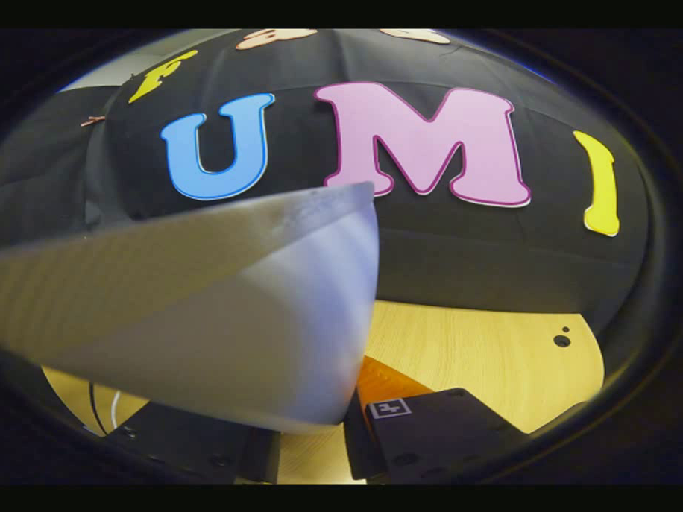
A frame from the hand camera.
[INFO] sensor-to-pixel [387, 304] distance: 0.517 meters
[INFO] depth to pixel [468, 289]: 0.429 meters
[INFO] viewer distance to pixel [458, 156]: 0.304 meters
